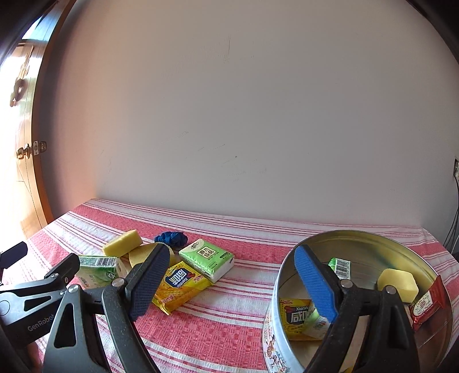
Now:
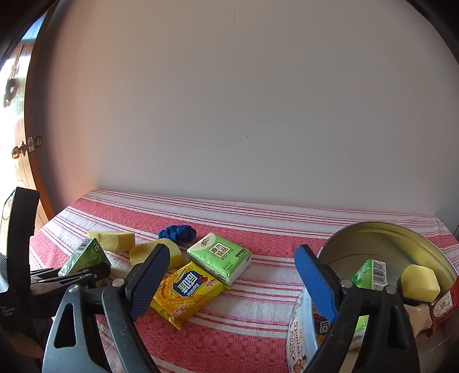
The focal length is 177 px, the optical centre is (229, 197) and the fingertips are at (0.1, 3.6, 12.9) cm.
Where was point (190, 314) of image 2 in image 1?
[178, 304]
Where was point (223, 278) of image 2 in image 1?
[208, 275]
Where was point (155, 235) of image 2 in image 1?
[151, 241]
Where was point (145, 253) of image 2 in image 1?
[144, 253]
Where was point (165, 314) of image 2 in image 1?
[157, 302]
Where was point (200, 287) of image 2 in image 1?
[188, 281]
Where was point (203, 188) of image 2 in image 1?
[195, 202]
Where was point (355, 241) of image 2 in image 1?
[329, 248]
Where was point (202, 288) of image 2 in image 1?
[190, 282]
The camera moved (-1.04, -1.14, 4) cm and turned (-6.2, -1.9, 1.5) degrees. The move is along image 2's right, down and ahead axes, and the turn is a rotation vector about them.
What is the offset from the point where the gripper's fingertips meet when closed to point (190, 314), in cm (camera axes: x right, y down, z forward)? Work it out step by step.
In image 1: (178, 304)
Lens distortion: too large to triangulate
Depth ≈ 13.9 cm
Right of the camera ≈ -3.8 cm
Down from the camera ≈ 11.3 cm
From the fingertips = (right, down, depth) - fingertips = (-3.8, 11.3, 13.9) - (0.1, 3.6, 12.9) = (-3.9, 7.7, 1.0) cm
If I closed now, would that point be between the fingertips? no
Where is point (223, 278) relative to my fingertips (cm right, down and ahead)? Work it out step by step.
In image 1: (208, 275)
Lens distortion: small
With the camera's turn undone = (208, 275) rotated by (6.2, 1.9, -1.5) degrees = (216, 253)
Disparity in y = 253 - 278 = -25 px
Pixels from centre = 253 - 197 = 56 px
Depth = (focal length × move down - pixels from centre × move ahead) / disparity = (177 × (-1.14) - 56 × 4) / (-25) = (-201.78 - 224) / (-25) = -425.78 / (-25) = 17.0 cm
Right of the camera ≈ -0.7 cm
Down from the camera ≈ 8.4 cm
From the fingertips = (right, down, depth) - fingertips = (-0.7, 8.4, 17.0) - (0.1, 3.6, 12.9) = (-0.8, 4.8, 4.1) cm
If I closed now, would that point be between the fingertips? no
